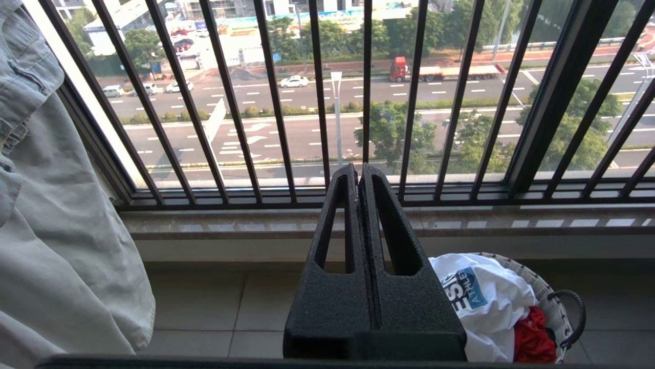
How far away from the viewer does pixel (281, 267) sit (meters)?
1.419
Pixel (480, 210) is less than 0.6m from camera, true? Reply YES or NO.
NO
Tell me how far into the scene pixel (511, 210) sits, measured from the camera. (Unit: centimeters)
124.1
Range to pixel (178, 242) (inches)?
53.5
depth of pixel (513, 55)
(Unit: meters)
0.951
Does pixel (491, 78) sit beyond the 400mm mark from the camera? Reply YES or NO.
YES
